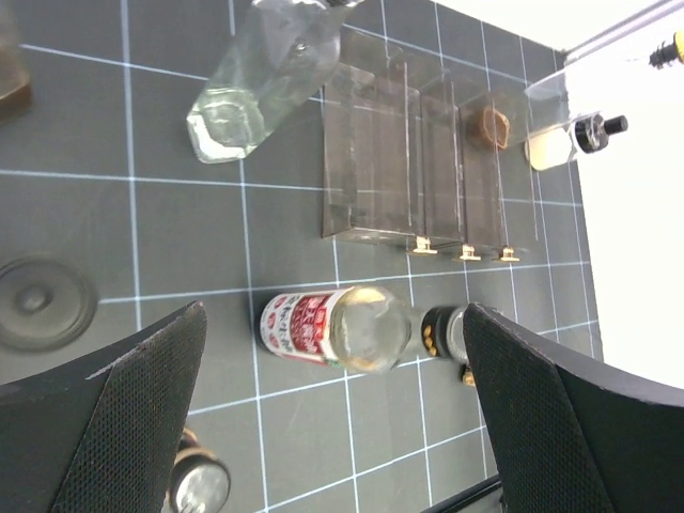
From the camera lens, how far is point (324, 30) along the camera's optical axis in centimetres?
24.6

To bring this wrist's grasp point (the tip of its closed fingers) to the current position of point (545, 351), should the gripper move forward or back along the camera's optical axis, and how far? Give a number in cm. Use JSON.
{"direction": "back", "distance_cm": 5.4}

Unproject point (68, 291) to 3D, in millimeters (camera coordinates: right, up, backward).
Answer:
(-165, -19, -249)

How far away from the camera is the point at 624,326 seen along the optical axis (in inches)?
30.41

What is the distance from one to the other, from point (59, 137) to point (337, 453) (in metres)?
0.406

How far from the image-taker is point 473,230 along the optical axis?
61.3cm

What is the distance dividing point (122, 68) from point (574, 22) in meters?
0.765

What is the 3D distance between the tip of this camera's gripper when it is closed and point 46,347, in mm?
200

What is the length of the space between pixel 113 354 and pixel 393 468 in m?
0.472

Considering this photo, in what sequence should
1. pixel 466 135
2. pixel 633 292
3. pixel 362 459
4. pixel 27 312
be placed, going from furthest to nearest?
pixel 633 292 > pixel 466 135 > pixel 362 459 > pixel 27 312

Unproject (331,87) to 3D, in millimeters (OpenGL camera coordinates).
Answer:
(-13, 207, -505)

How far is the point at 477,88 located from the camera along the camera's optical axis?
0.650 m

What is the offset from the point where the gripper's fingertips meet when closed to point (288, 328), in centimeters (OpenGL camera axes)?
(-4.2, -4.0, -19.8)

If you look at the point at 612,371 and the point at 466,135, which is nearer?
the point at 612,371

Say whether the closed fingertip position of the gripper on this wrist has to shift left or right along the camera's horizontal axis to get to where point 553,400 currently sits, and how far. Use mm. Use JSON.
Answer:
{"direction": "right", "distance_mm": 47}

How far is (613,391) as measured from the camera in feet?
0.229

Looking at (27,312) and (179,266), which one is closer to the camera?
(27,312)

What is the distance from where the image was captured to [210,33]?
1.415 ft

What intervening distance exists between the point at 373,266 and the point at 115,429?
0.431 meters

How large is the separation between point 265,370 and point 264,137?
0.744ft

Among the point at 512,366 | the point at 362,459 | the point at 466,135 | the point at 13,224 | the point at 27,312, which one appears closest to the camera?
the point at 512,366

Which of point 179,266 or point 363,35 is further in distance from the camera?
point 363,35

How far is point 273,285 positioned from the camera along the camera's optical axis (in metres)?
0.438

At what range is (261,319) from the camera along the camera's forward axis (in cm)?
39.8

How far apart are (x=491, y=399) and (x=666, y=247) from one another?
81.8cm

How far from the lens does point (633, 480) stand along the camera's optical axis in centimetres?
6.6

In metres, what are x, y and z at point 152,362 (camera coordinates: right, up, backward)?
(-0.048, -0.026, -0.105)
